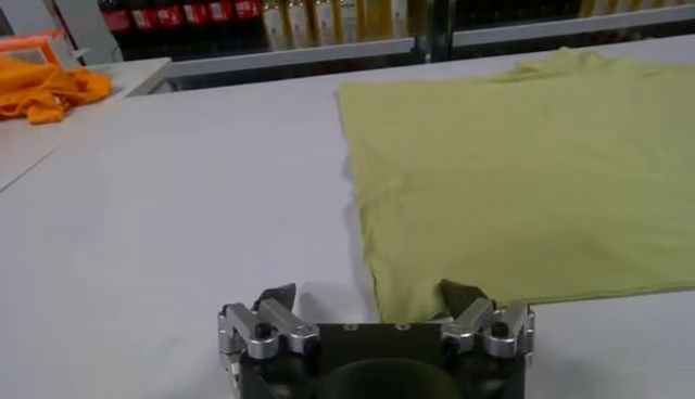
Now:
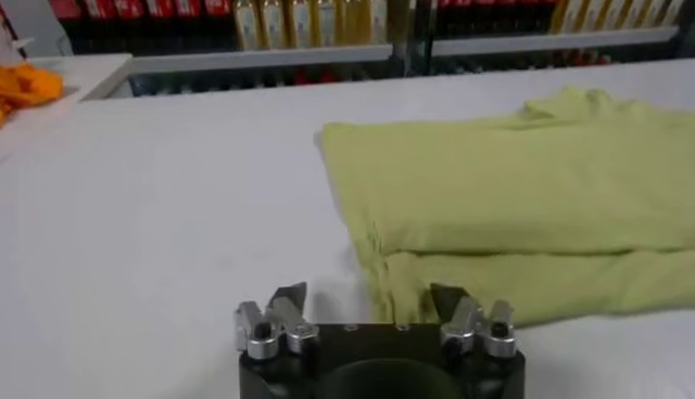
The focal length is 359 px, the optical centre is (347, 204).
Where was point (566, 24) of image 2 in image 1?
[598, 5]
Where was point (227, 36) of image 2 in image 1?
[256, 38]
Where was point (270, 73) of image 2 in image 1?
[297, 69]
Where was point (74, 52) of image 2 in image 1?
[124, 59]
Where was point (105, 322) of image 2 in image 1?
[131, 259]
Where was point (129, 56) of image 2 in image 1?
[169, 60]
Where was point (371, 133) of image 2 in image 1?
[372, 113]
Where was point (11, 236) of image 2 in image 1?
[66, 200]
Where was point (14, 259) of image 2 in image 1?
[67, 215]
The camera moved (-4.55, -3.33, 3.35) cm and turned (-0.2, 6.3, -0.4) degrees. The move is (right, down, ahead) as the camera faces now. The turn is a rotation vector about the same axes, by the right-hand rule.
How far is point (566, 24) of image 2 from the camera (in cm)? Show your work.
Same point in image 1: (598, 5)
Lens distortion: small
Corrected for the turn = (598, 5) rotated by (0.2, -6.3, 0.4) degrees = (545, 18)
Disparity in x = 545 − 566 = -21 px
Pixels from centre = 545 − 347 = 198 px
Depth = (focal length × move right − pixels from centre × move ahead) / disparity = (359 × (-4.55) − 198 × 3.35) / (-21) = (-1633.45 − 663.3) / (-21) = -2296.75 / (-21) = 109.4 cm
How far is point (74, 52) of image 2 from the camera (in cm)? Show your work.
Same point in image 1: (124, 59)
Lens distortion: small
Corrected for the turn = (124, 59) rotated by (0.2, -6.3, 0.4) degrees = (66, 44)
Disparity in x = 66 − 74 = -8 px, too small to triangulate
Depth ≈ 90.0 cm
